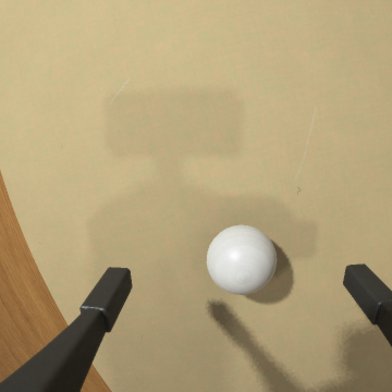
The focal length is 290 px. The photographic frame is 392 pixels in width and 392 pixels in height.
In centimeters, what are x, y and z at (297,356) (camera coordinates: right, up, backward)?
(8.0, -12.9, -20.1)

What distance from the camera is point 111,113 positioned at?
0.555 ft

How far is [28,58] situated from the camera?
0.165 m

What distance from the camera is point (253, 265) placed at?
143 millimetres

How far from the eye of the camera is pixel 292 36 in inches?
5.78

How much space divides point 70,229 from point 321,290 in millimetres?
180

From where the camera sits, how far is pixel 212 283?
0.625ft

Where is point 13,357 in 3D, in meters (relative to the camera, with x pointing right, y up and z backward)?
(-1.038, -0.894, -1.255)

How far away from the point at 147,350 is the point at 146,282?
66 mm

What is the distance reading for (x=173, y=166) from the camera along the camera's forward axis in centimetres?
17.3

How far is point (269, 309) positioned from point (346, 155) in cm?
11.6

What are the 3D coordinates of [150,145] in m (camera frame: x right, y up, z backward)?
(-0.027, 0.030, -0.172)

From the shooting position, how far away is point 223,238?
154 mm

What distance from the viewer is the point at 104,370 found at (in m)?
0.226

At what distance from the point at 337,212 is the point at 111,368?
22.6 cm

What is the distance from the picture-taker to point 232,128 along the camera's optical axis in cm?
16.4
